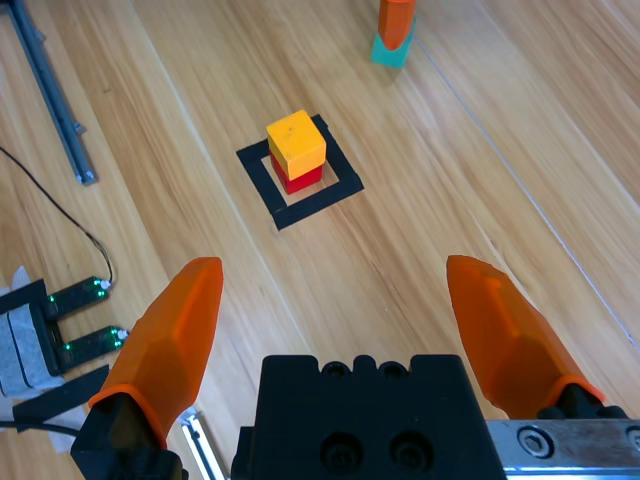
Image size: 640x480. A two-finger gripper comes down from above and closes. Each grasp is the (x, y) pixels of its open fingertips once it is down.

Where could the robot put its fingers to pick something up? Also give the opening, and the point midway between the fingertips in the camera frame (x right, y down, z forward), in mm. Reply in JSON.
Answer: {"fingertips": [[263, 156], [328, 144]], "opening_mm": 62, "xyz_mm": [-22, -93, 373]}

